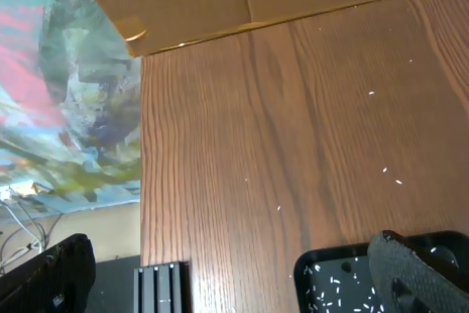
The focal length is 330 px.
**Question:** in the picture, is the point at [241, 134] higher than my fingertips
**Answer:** yes

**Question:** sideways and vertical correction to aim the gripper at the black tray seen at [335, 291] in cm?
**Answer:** 12.0 cm to the right / 24.6 cm down

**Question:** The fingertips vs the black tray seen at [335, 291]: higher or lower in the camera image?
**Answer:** higher

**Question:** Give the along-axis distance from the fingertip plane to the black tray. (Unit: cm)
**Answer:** approximately 18.1 cm

